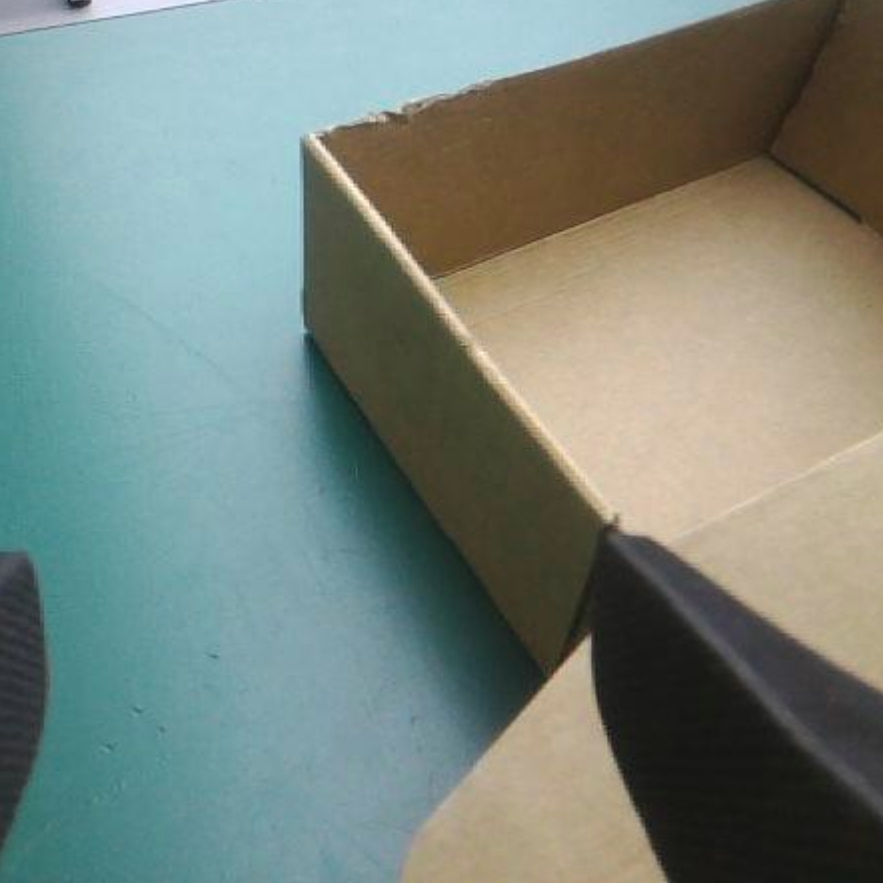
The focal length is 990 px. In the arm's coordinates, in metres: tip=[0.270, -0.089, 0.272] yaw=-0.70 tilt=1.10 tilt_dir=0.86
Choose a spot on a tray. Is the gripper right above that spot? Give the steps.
Tray: at (636, 326)
Going straight down, the gripper lands: below the picture
Offset right in the picture ≈ 0.148 m
Offset up in the picture ≈ 0.239 m
Picture right, in the arm's axes = (cos(yaw), sin(yaw)) = (cos(-0.70), sin(-0.70)) = (0.765, -0.644)
Picture up, in the arm's axes = (-sin(yaw), cos(yaw)) = (0.644, 0.765)
Move = offset right × picture right + offset up × picture up = 0.148 × (0.765, -0.644) + 0.239 × (0.644, 0.765) = (0.267, 0.088) m
Goal = tip + move = (0.270, -0.089) + (0.267, 0.088) = (0.537, -0.001) m
Distance to move = √(0.267² + 0.088²) = 0.281 m
Lined up (within 0.02 m)? 0.281 ≥ 0.02, so no
